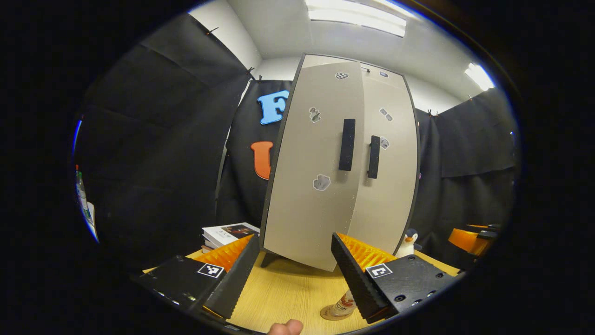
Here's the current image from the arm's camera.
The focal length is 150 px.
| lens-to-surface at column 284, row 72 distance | 160.0 centimetres. |
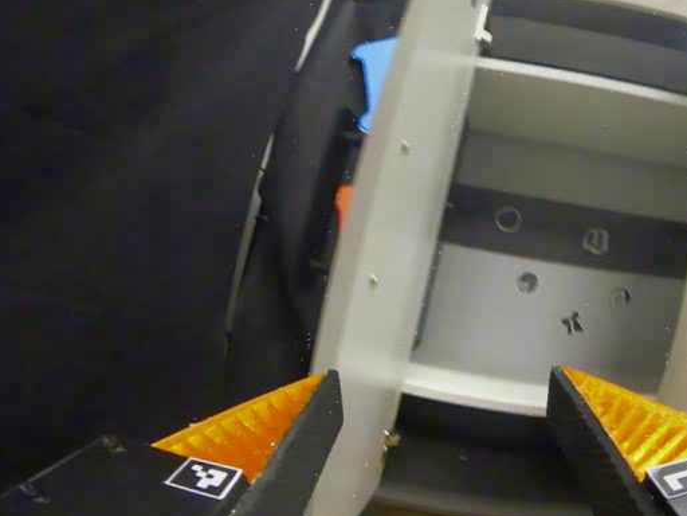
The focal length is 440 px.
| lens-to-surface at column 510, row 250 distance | 66.6 centimetres. |
